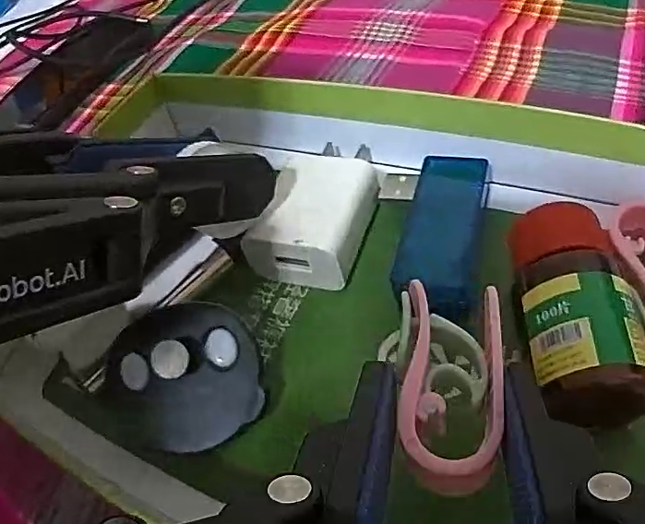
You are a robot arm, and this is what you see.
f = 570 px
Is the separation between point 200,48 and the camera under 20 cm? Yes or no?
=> no
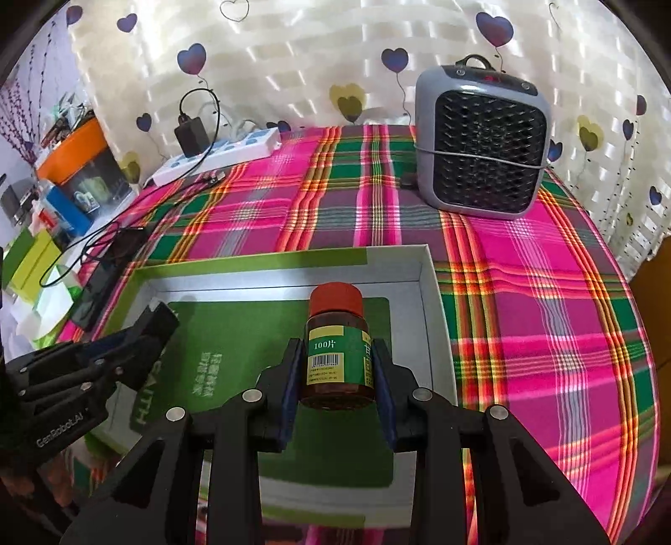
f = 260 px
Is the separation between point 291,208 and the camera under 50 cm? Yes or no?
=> yes
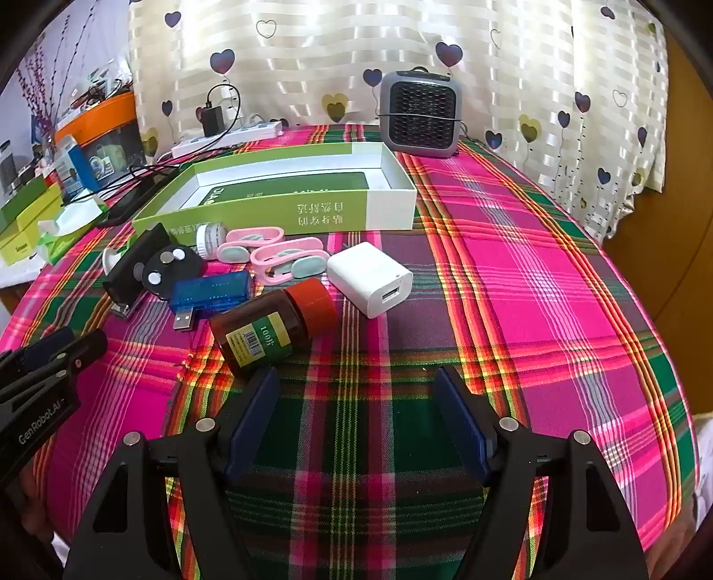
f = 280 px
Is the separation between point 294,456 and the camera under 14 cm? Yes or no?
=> yes
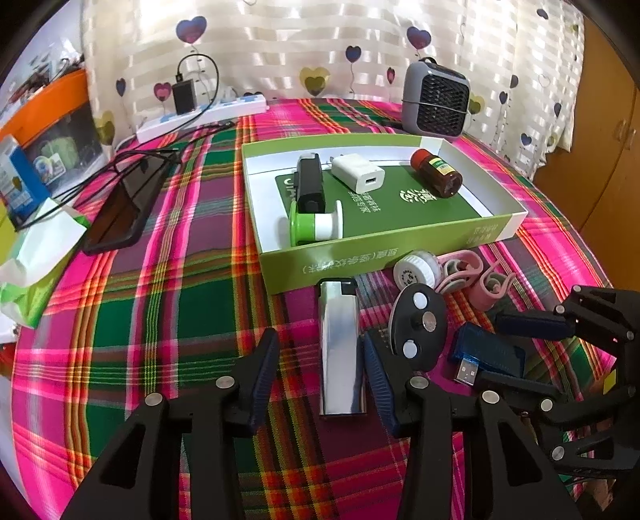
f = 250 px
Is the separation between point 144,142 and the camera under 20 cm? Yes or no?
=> no
